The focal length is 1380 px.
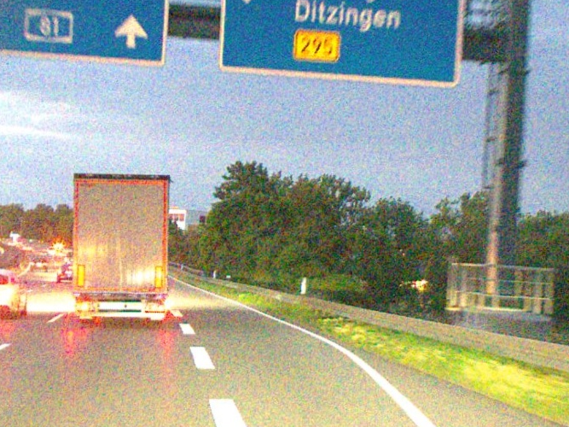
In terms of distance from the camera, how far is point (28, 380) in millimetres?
18840

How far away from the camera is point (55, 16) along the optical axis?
31.5 m

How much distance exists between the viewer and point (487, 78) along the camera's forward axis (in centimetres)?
3214

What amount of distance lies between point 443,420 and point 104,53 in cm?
1879

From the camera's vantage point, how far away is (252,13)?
31.9m

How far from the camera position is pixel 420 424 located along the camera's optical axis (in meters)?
14.2

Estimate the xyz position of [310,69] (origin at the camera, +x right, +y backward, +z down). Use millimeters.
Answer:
(609, -32069, -3170)

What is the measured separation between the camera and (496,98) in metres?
33.6

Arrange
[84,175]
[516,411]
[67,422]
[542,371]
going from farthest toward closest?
1. [84,175]
2. [542,371]
3. [516,411]
4. [67,422]

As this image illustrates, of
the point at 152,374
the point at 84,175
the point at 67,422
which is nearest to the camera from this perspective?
the point at 67,422

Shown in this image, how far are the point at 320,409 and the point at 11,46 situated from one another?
18127 millimetres

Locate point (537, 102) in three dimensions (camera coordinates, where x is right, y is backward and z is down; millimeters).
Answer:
(5857, -32216, -2452)

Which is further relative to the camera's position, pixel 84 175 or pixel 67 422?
pixel 84 175

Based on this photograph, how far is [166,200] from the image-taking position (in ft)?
117

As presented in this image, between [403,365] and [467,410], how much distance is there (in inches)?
295

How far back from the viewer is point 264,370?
21658mm

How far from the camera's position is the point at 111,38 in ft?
104

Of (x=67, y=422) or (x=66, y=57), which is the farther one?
(x=66, y=57)

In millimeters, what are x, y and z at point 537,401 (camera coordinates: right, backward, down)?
(2970, -16245, 2113)

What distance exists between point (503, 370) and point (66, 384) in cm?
576

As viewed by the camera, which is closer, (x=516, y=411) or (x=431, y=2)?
(x=516, y=411)

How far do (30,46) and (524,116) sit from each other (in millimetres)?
11608

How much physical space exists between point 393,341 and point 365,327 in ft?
15.2
